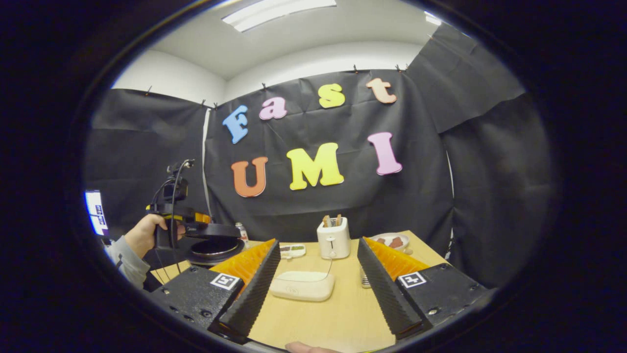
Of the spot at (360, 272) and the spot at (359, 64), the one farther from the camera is the spot at (359, 64).
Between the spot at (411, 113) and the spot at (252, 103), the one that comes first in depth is the spot at (411, 113).
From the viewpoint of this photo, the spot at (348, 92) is one hundred three centimetres away.
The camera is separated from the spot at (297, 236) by ninety-seven centimetres.
